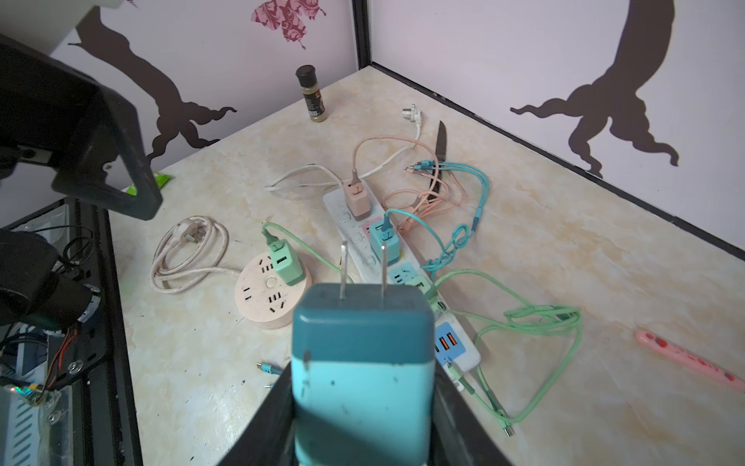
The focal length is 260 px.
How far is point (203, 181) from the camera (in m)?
0.54
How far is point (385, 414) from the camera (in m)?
0.07
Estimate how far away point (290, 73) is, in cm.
70.5
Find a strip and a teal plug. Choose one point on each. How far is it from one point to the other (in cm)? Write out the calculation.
Strip: pixel (354, 238), depth ≈ 38.5 cm
Teal plug: pixel (362, 343), depth ≈ 7.2 cm
Difference across the image ≈ 1.7 cm
Depth difference = 38.5 - 7.2 = 31.3 cm
Distance = sqrt(difference across the image^2 + depth difference^2) = sqrt(1.7^2 + 31.3^2) = 31.3 cm
